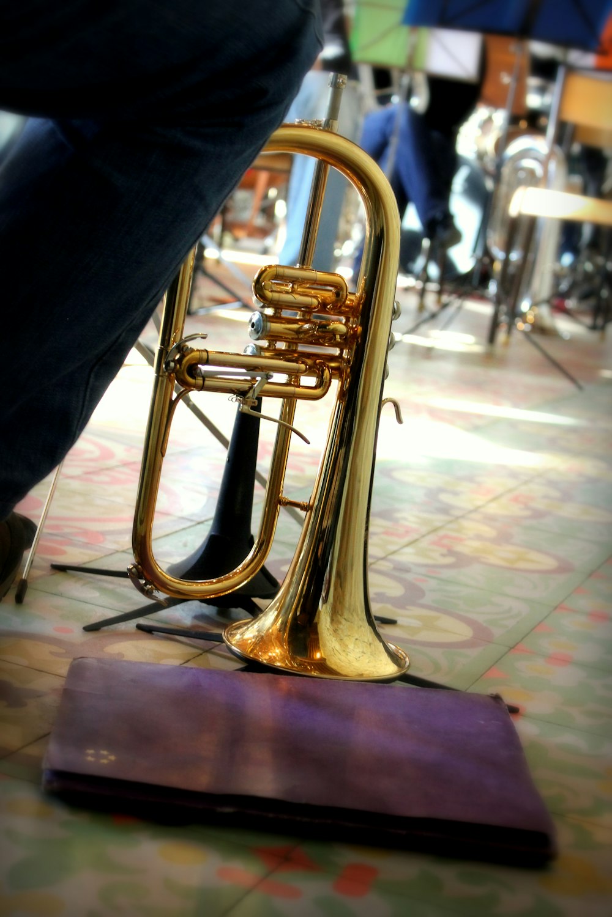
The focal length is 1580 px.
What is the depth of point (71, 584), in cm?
141.3
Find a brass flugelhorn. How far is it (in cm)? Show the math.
Location: (291, 372)
Endpoints: (286, 670), (314, 129)
Size in pixels = √((314 − 286)² + (670 − 129)²) = 542 px
Actual size ≈ 42.9 cm
Depth = focal length × actual size ÷ size in pixels = 1580 × 42.9 ÷ 542 = 125.1 cm
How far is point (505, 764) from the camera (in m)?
1.13
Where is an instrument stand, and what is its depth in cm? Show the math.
Location: (260, 667)
Endpoints: (139, 626), (516, 707)
Size in pixels = √((516 − 139)² + (707 − 626)²) = 386 px
Actual size ≈ 31.6 cm
Depth = focal length × actual size ÷ size in pixels = 1580 × 31.6 ÷ 386 = 129.3 cm
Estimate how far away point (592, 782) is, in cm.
117.6
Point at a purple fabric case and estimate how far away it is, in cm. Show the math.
Location: (300, 757)
Endpoints: (54, 724), (535, 790)
Size in pixels = √((535 − 54)² + (790 − 724)²) = 486 px
Actual size ≈ 33.8 cm
Depth = focal length × actual size ÷ size in pixels = 1580 × 33.8 ÷ 486 = 109.9 cm
